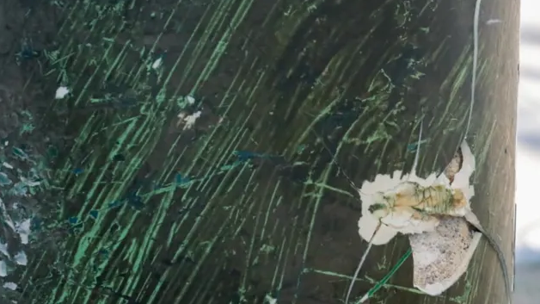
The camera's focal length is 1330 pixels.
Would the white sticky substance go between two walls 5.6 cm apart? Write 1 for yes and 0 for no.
1

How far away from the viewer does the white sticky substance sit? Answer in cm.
45.1 cm or so.

